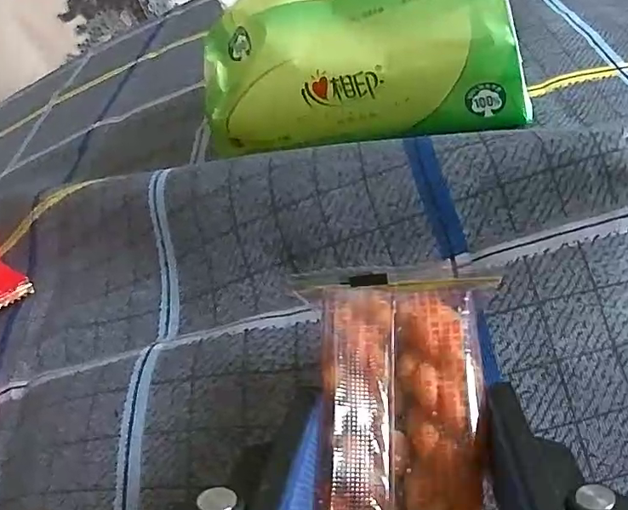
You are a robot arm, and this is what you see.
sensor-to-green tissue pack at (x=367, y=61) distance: 18 centimeters.
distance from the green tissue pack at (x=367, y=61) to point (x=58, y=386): 17 centimeters.
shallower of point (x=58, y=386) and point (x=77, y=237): Point (x=58, y=386).
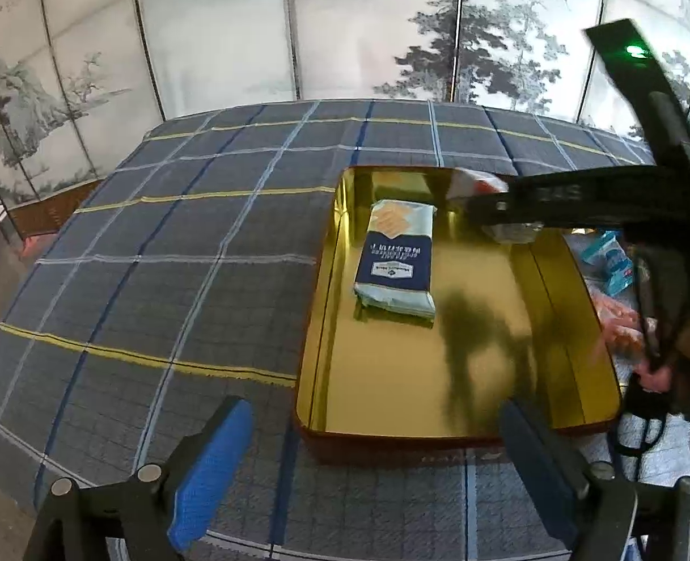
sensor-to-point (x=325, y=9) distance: 80 centimeters.
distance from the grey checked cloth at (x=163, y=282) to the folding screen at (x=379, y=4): 95 centimeters.
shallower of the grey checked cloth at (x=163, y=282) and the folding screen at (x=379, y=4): The grey checked cloth.
